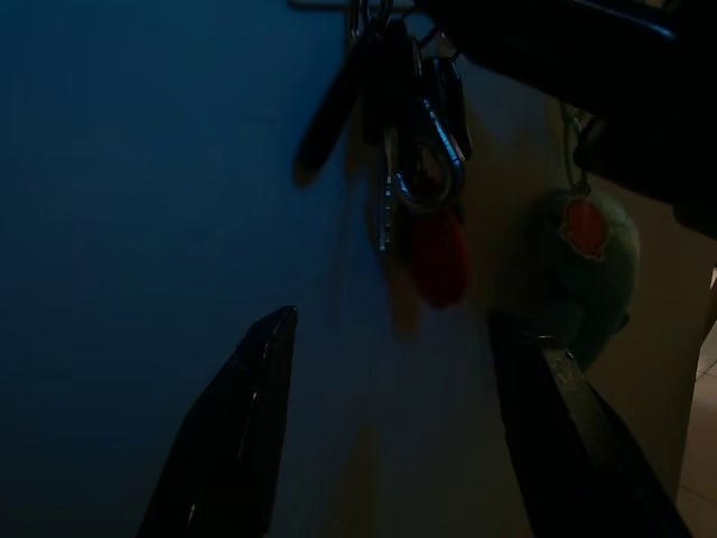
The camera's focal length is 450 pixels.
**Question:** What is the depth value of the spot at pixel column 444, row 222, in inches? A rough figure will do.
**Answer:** Looks like 6 inches.

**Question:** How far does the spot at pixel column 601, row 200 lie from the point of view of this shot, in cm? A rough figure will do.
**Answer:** Roughly 25 centimetres from the viewpoint.

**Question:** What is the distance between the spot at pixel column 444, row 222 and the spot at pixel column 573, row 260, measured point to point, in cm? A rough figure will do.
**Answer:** Just about 11 centimetres.

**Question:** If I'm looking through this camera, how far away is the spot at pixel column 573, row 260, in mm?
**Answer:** It's roughly 231 millimetres from the lens.

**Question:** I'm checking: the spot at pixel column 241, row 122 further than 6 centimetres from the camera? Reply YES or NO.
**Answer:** YES

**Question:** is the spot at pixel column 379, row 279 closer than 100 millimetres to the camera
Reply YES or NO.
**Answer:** NO

